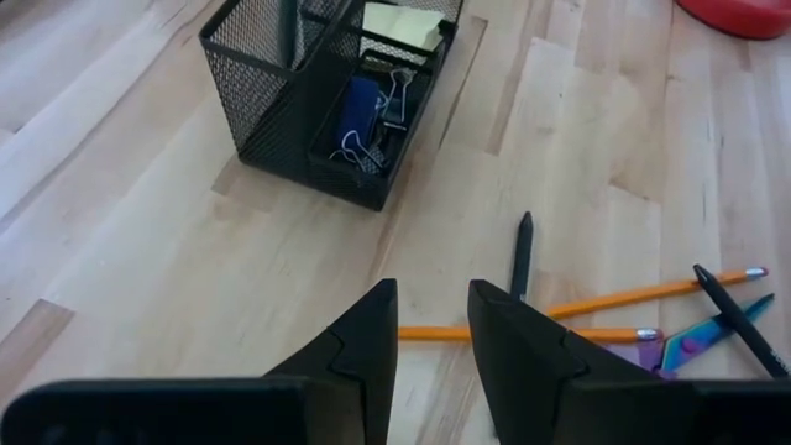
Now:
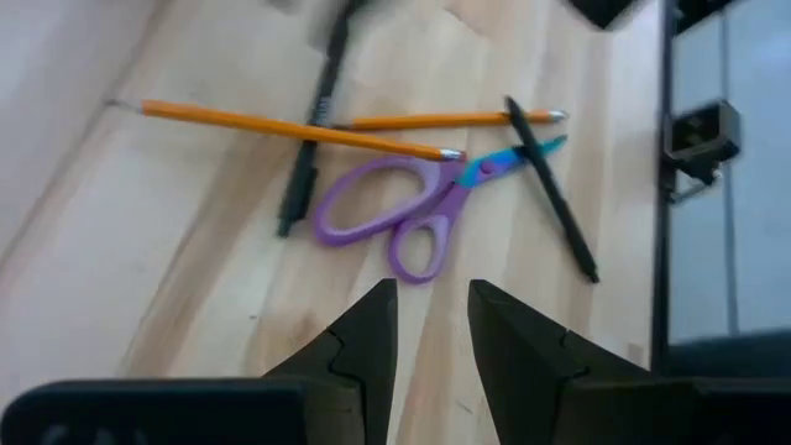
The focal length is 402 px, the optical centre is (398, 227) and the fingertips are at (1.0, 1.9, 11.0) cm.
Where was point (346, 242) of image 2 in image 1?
out of view
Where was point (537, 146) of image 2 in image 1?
[738, 311]
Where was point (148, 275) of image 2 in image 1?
out of view
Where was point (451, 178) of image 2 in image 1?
[653, 362]
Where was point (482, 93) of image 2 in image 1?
[664, 261]
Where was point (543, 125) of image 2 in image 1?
[740, 284]
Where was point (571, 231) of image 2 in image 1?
out of view
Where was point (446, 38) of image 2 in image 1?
[616, 212]
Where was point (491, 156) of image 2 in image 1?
[690, 332]
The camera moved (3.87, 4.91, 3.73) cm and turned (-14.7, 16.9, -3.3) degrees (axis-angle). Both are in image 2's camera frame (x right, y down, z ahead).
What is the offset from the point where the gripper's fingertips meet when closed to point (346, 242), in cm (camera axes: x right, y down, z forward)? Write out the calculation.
In image 1: out of view, so can't triangulate
Depth by eye ≈ 20.9 cm
Right of the camera = (x − centre x) × depth ÷ focal length = (346 − 398) × 20.9 ÷ 402 = -2.7 cm
Down from the camera = (y − centre y) × depth ÷ focal length = (242 − 227) × 20.9 ÷ 402 = 0.8 cm
From the fingertips = (right, down, depth) − fingertips = (-2.7, 0.8, 20.9) − (1.0, 1.9, 11.0) = (-3.7, -1.1, 9.9) cm
Between the fingers? no
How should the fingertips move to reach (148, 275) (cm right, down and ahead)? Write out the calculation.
In image 1: out of view, so can't triangulate
Depth by eye ≈ 17.4 cm
Right of the camera = (x − centre x) × depth ÷ focal length = (148 − 398) × 17.4 ÷ 402 = -10.8 cm
Down from the camera = (y − centre y) × depth ÷ focal length = (275 − 227) × 17.4 ÷ 402 = 2.1 cm
From the fingertips = (right, down, depth) − fingertips = (-10.8, 2.1, 17.4) − (1.0, 1.9, 11.0) = (-11.8, 0.2, 6.4) cm
Between the fingers? no
